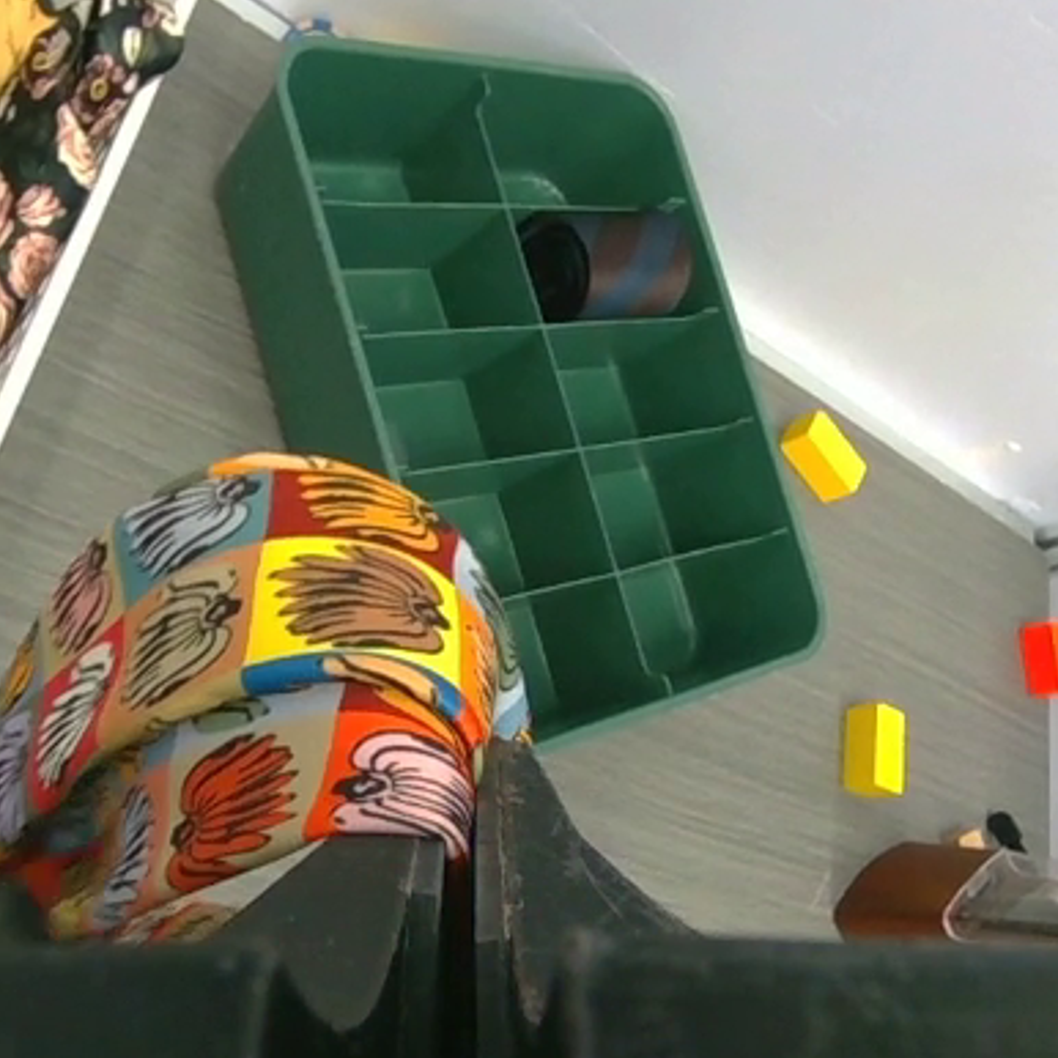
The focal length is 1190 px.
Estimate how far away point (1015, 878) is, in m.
0.65
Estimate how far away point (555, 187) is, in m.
0.64
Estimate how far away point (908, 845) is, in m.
0.73
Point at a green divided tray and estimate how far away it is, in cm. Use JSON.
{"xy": [385, 163], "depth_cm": 57.9}
